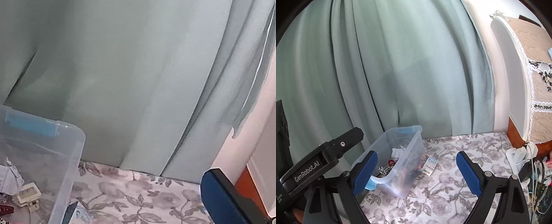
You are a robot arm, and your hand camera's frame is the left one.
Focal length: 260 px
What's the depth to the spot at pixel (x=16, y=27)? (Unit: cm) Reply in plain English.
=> Roughly 41.3 cm from the viewpoint.
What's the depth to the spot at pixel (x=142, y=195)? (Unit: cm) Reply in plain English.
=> Roughly 57.5 cm from the viewpoint.
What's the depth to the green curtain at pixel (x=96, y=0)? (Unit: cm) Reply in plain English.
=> Roughly 40.5 cm from the viewpoint.
